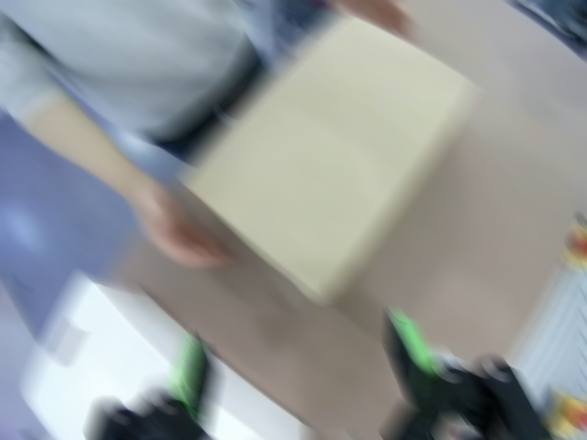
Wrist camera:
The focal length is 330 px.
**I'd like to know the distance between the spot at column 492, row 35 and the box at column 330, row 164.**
0.495 m.

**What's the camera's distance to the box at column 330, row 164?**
0.366 m.

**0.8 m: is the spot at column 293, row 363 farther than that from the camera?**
No.

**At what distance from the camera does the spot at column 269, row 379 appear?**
0.441 m.

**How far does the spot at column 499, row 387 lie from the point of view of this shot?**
0.082 m.

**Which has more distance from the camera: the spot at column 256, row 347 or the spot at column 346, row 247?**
The spot at column 256, row 347.

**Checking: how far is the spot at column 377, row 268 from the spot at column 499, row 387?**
0.373 m.

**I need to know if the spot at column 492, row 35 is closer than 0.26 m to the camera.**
No.

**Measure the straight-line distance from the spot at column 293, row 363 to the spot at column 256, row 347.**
0.057 m.

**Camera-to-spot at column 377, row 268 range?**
0.452 m.

